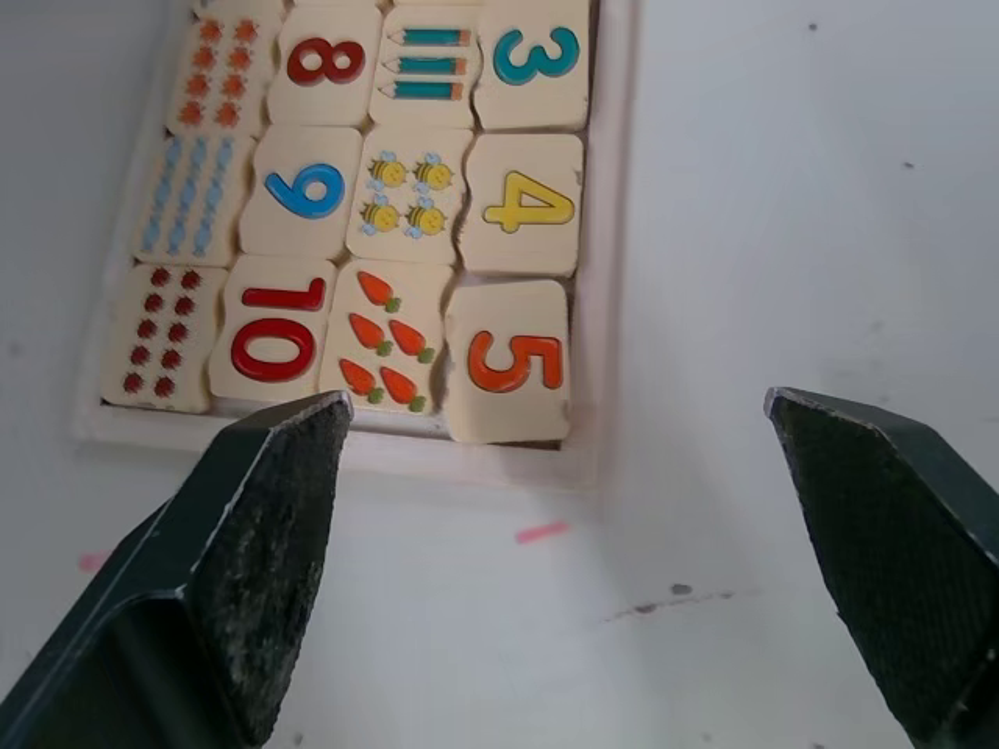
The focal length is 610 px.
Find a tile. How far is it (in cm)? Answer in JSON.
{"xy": [508, 328], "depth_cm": 14.0}
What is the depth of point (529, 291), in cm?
14.1
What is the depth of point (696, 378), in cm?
13.6
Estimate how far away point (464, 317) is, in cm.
14.2
